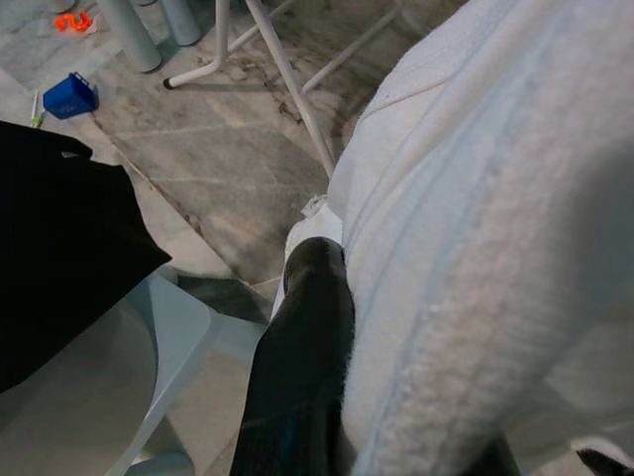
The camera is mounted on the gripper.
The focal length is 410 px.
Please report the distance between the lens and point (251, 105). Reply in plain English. Point (251, 105) appears at a camera distance of 97.0 centimetres.
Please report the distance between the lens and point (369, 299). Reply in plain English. Point (369, 299) appears at a camera distance of 6.9 centimetres.
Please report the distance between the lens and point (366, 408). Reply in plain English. Point (366, 408) appears at a camera distance of 6.4 centimetres.
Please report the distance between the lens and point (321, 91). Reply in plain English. Point (321, 91) appears at a camera distance of 96.9 centimetres.
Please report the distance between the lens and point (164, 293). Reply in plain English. Point (164, 293) appears at a camera distance of 52.5 centimetres.
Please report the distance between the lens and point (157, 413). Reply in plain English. Point (157, 413) appears at a camera distance of 48.0 centimetres.
